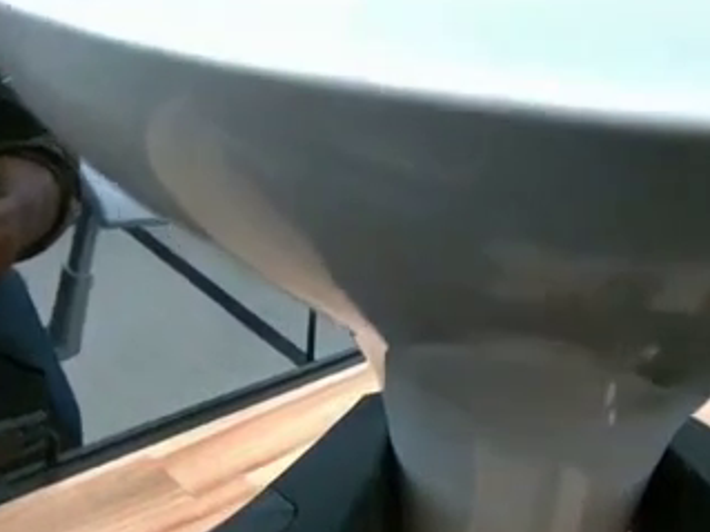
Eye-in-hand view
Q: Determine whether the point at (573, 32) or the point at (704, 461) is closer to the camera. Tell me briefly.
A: The point at (573, 32) is closest.
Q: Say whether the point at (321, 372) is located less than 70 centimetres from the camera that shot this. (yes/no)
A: yes
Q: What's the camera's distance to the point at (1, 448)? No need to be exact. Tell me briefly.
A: About 39 centimetres from the camera.
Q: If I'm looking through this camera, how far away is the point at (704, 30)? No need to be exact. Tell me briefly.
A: Roughly 4 centimetres from the viewpoint.
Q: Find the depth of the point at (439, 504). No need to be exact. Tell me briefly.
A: That's 8 centimetres.
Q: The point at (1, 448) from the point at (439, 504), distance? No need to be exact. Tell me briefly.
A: roughly 37 centimetres
